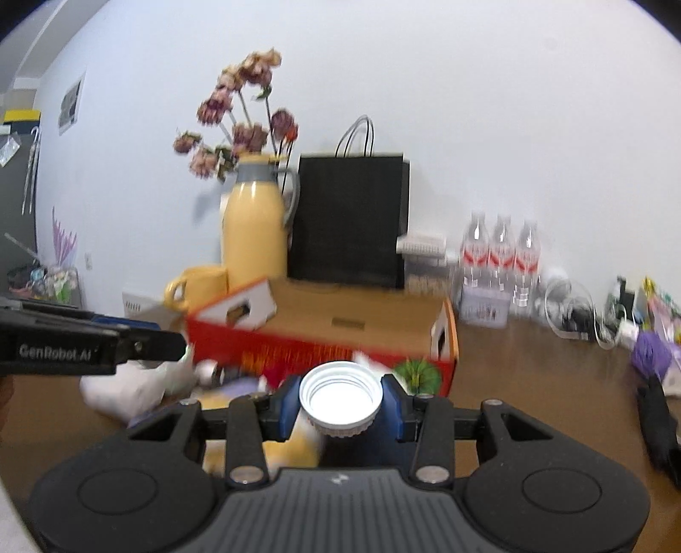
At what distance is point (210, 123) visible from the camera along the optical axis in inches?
25.48

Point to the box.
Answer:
(341, 336)

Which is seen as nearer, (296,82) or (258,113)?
(296,82)

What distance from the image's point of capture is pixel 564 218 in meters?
0.590

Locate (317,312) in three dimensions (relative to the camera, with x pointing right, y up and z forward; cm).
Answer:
(-4.3, -0.9, 56.6)

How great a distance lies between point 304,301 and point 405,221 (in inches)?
11.42

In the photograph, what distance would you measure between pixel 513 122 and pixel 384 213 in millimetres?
400

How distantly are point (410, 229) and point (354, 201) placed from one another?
0.543 ft

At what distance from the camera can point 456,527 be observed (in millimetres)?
40

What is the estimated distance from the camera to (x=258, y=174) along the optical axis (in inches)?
23.00

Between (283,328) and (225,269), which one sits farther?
(225,269)

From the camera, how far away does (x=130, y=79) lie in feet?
2.984

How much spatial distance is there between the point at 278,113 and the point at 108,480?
704 mm

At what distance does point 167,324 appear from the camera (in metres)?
0.514

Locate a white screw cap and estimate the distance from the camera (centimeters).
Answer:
[341,398], 13.2 centimeters

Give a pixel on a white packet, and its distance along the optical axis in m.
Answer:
(124,387), 0.249 m

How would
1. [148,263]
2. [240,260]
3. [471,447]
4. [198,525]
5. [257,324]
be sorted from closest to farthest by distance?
[198,525], [471,447], [257,324], [240,260], [148,263]

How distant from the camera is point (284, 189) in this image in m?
0.710

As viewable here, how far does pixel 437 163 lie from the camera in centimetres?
66.8

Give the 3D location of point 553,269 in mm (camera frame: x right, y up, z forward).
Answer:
(486, 86, 602)
